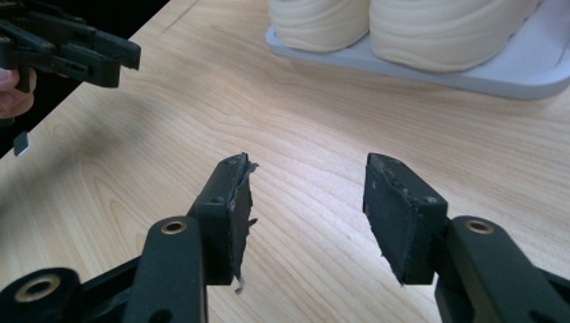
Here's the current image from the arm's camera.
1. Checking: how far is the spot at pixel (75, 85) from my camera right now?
Around 0.454 m.
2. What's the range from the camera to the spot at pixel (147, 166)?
0.276 m or so.
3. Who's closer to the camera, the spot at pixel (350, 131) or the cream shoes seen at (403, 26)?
Pretty sure it's the cream shoes seen at (403, 26).
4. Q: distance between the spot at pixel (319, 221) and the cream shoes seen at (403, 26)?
I get 0.128 m.
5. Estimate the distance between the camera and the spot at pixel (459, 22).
The spot at pixel (459, 22) sits about 0.159 m away.
